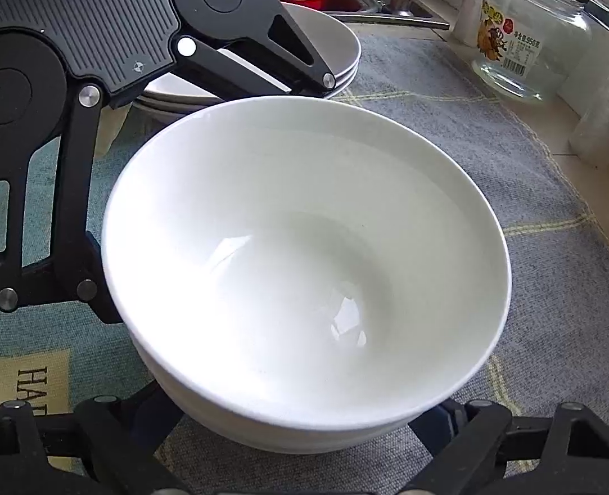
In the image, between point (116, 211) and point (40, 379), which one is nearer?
point (116, 211)

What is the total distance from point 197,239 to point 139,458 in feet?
0.246

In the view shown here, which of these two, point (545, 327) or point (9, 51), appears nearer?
point (9, 51)

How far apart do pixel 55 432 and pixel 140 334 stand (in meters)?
0.039

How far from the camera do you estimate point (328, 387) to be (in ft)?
0.384

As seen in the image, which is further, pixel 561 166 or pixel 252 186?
pixel 561 166

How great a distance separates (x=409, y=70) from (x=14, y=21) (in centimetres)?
33.4

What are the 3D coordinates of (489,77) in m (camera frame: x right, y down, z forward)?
(0.185, -0.172, 0.366)

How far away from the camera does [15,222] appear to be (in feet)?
0.342

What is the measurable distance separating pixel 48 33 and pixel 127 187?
0.063 m

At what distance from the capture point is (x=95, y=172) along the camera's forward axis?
233 millimetres

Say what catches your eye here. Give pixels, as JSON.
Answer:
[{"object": "glass jar", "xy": [529, 43]}]

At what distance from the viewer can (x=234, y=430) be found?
0.083m

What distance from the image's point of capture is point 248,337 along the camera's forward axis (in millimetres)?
125

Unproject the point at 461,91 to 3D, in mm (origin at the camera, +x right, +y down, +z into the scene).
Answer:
(142, -143, 343)

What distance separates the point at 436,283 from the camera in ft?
0.393

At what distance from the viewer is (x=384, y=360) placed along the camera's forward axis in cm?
11.8

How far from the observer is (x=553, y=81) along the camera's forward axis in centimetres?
33.8
